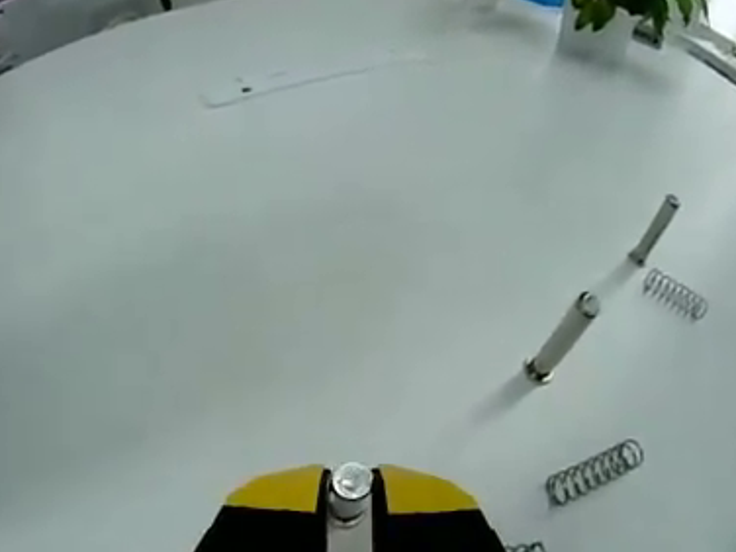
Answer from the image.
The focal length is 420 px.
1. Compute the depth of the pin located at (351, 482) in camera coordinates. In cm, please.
Around 10.7 cm.
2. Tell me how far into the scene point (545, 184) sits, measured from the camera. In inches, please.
Around 12.3 in.
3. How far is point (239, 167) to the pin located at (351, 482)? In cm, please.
Around 25.6 cm.
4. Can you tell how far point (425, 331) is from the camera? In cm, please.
Around 21.3 cm.
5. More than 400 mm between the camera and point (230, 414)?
No.
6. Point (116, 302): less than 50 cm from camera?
Yes.
